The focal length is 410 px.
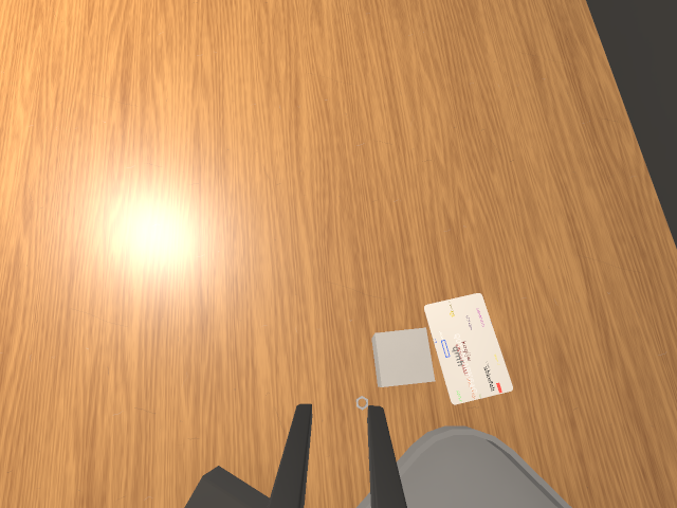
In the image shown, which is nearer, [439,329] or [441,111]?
[439,329]

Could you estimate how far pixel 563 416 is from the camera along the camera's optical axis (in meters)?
0.342

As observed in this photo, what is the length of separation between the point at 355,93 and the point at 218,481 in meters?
0.377

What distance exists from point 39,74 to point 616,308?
0.627 metres

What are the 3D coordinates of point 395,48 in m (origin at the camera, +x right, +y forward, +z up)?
(0.062, 0.456, 0.226)

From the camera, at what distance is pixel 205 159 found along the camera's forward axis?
418 millimetres

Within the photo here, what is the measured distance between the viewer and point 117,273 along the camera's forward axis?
0.384 m

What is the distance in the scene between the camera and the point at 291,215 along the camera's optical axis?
398 millimetres

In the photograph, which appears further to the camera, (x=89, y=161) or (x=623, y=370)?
(x=89, y=161)

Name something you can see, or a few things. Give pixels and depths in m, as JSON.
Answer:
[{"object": "nut", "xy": [358, 402], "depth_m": 0.342}, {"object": "block", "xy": [402, 358], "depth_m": 0.318}, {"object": "card", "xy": [468, 348], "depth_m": 0.358}]

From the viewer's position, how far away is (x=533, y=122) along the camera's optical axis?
42.5cm

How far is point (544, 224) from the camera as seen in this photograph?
1.285 feet

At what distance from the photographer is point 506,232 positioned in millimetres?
390

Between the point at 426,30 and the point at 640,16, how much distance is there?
1.446ft

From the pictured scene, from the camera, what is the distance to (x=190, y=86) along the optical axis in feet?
1.458

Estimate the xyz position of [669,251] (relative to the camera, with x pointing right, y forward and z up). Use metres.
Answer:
(0.305, 0.382, 0.002)

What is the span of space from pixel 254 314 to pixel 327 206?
122 mm

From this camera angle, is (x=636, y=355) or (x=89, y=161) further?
(x=89, y=161)
